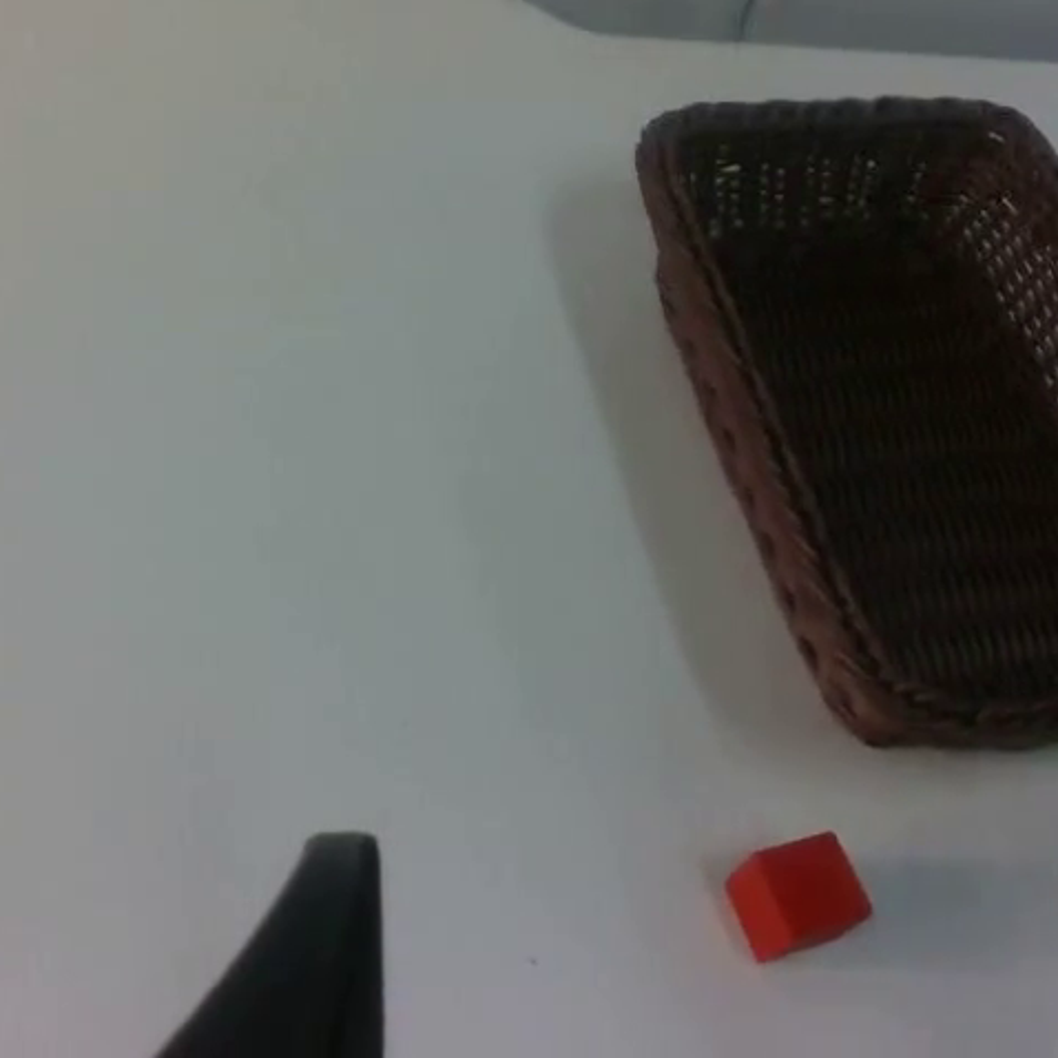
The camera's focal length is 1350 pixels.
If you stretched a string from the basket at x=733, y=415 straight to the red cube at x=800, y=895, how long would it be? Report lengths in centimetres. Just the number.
18.6

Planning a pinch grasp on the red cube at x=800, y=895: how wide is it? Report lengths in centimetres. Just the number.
4.0

